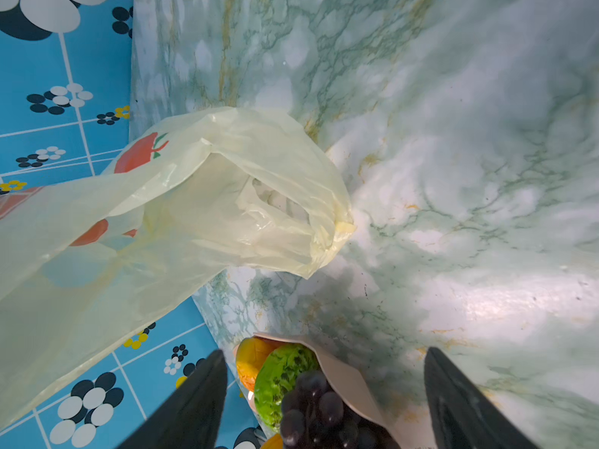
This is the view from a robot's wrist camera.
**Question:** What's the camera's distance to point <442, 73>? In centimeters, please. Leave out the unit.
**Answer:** 12.7

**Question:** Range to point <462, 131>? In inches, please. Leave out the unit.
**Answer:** 5.1

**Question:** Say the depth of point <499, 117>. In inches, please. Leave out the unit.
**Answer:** 4.6

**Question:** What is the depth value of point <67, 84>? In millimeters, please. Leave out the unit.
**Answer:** 453

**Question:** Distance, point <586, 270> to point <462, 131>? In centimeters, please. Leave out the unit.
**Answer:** 8.8

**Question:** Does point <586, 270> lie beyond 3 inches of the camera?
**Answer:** yes

